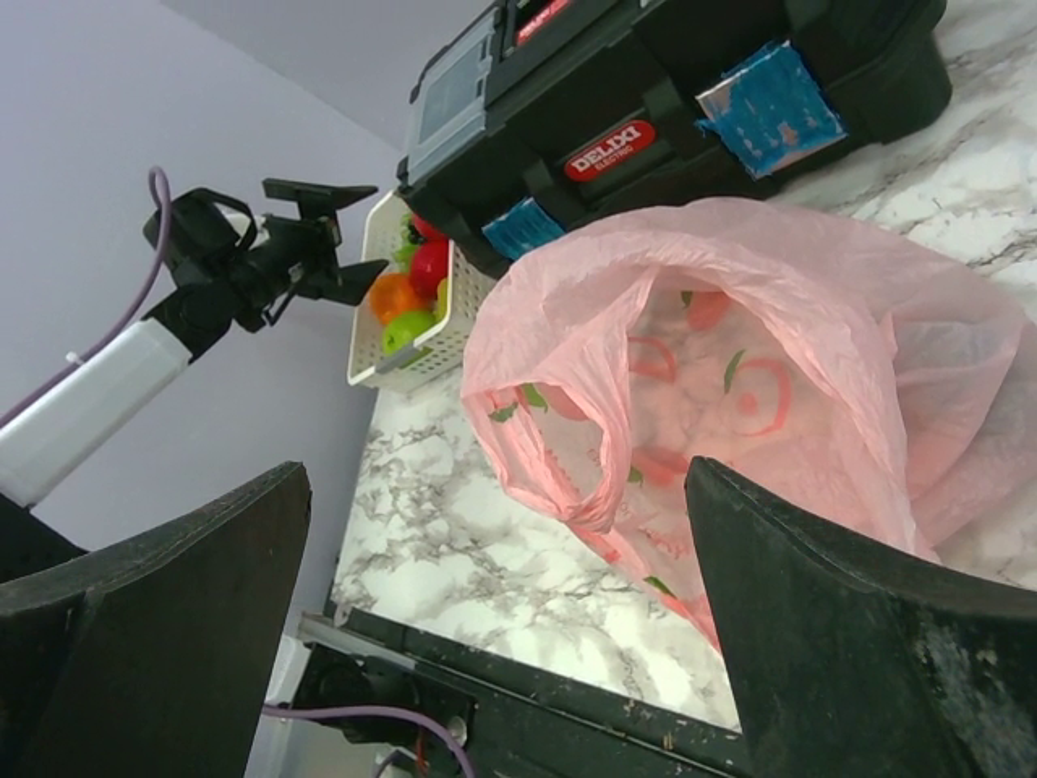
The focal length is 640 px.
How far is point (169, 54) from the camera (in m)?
0.829
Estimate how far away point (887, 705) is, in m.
0.069
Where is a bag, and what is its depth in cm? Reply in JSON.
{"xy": [762, 389], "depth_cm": 48.2}
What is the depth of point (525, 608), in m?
0.591
